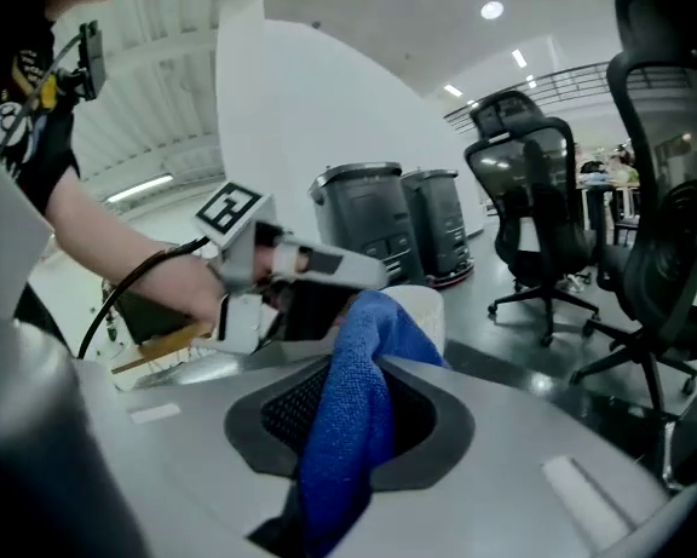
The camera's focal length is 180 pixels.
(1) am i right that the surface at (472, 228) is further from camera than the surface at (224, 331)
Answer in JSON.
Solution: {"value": true}
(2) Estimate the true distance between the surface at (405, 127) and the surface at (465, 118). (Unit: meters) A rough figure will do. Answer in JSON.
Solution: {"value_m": 3.6}
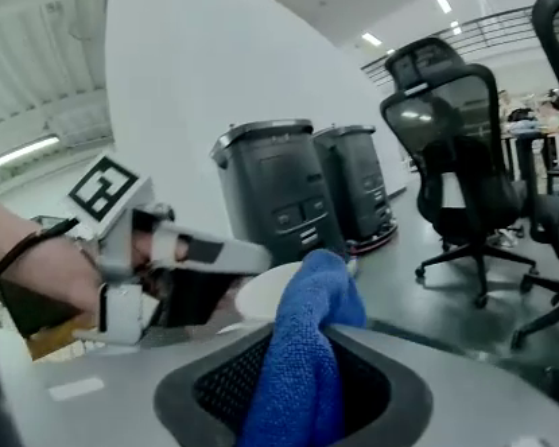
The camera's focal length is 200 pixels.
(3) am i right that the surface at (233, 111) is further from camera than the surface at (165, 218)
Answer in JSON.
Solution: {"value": true}
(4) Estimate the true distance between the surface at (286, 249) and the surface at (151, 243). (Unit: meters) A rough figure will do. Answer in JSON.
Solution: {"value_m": 0.9}
